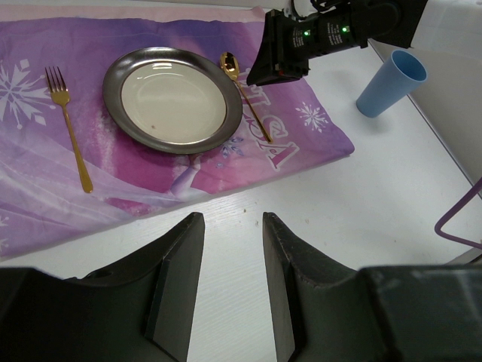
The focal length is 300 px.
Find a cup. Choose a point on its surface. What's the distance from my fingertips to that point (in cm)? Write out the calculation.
Where the fingertips would meet: pixel (231, 217), depth ≈ 14.9 cm
Cup: pixel (402, 72), depth ≈ 61.1 cm
Forward = object depth − fingertip depth = 61.1 − 14.9 = 46.2 cm
Right of the fingertips ≈ 34.0 cm
Down from the fingertips ≈ -25.3 cm
Distance = √(forward² + right² + down²) = √(46.2² + 34.0² + (-25.3)²) = 62.7 cm
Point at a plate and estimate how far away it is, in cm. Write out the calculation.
Position in the image: (168, 96)
Edges: (103, 88), (241, 113)
Size in the image = √((241 − 103)² + (113 − 88)²) = 140 px
Physical size ≈ 21.9 cm
Distance = focal length × physical size / size in the image = 300 × 21.9 / 140 = 46.9 cm
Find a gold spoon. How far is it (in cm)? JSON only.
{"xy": [230, 65], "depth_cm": 57.0}
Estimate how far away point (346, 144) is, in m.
0.581
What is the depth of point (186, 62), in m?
0.527
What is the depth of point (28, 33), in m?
0.465
